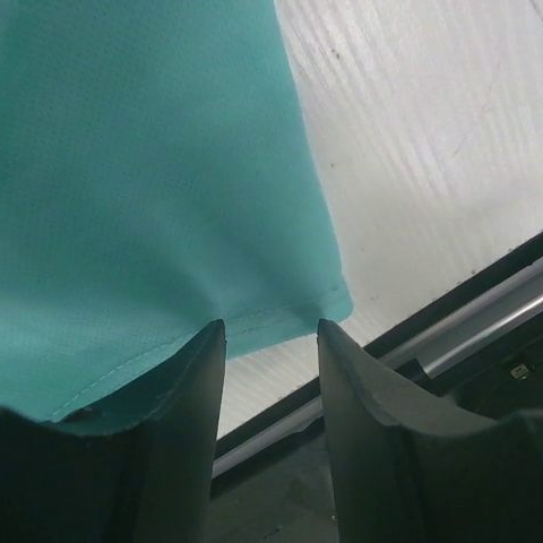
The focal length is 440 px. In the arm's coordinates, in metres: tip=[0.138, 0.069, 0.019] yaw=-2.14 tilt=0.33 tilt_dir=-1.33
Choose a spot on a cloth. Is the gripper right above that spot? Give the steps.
Cloth: at (105, 192)
Where the gripper would land: (264, 309)
Offset right in the picture ≈ -0.043 m
Offset up in the picture ≈ 0.052 m
Picture right, in the arm's axes = (cos(yaw), sin(yaw)) = (cos(-2.14), sin(-2.14)) = (-0.539, -0.842)
Picture up, in the arm's axes = (-sin(yaw), cos(yaw)) = (0.842, -0.539)
Move = offset right × picture right + offset up × picture up = -0.043 × (-0.539, -0.842) + 0.052 × (0.842, -0.539) = (0.067, 0.008) m
New position = tip + move = (0.138, 0.069) + (0.067, 0.008) = (0.205, 0.077) m
Length of the move = √(0.067² + 0.008²) = 0.067 m
Lined up (within 0.02 m)? 0.067 ≥ 0.02, so no
